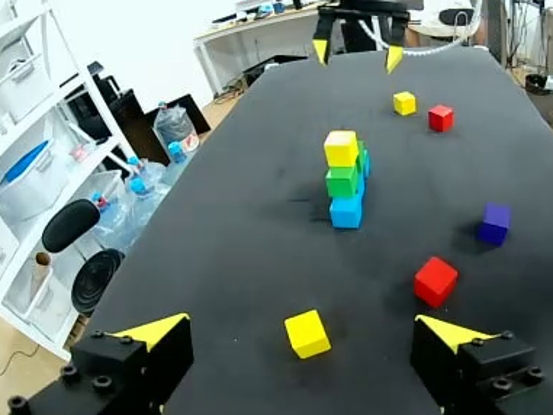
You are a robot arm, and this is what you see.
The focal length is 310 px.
Prompt: Which has the larger depth value, point <116, 67> or point <71, 121>?
Response: point <116, 67>

Prompt: Depth-wise, point <221, 66> or point <142, 151>: which comes first?
Response: point <142, 151>

Prompt: What depth does the camera see point <202, 208> at, in centimetres? Round it. Write numbers in words.
Response: forty-eight centimetres

Prompt: What's the distance to point <513, 28> from the camera position, in centimetres? Round it. Write numbers in words.
Response: one hundred sixty-eight centimetres

Prompt: Determine whether point <280, 237> is positioned at a distance of less than 60 centimetres from the camera. True or false?
Response: true

Prompt: How long would a straight line from point <221, 66> to point <202, 208> be, in centimetres? Round it. Write numbers in words.
Response: three hundred fourteen centimetres

Prompt: how far apart point <71, 121> and point <142, 151>
(in centimetres) Round it. Write numbers in words.
Response: fifty-nine centimetres

